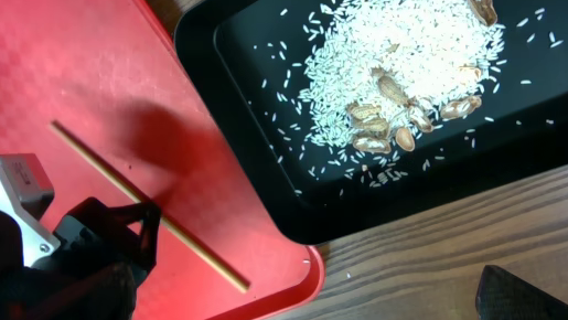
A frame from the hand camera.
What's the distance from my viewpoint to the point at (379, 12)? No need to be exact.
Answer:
0.23 m.
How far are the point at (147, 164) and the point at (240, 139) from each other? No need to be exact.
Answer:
0.11 m.
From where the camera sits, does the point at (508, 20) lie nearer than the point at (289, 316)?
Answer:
Yes.
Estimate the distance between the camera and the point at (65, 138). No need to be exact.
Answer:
0.34 m.
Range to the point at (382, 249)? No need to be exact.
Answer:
0.31 m.
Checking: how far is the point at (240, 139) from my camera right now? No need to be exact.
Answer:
0.27 m.
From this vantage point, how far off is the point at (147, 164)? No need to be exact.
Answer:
0.33 m.
